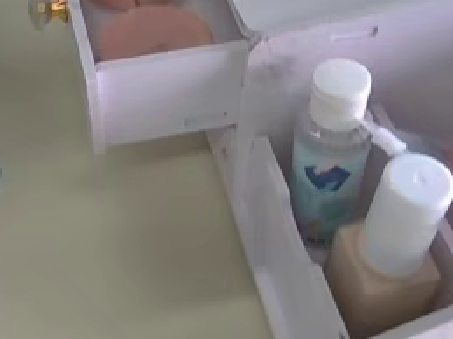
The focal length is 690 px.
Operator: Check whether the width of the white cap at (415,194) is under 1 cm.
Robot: no
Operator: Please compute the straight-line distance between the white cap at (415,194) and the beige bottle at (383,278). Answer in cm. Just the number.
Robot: 4.3
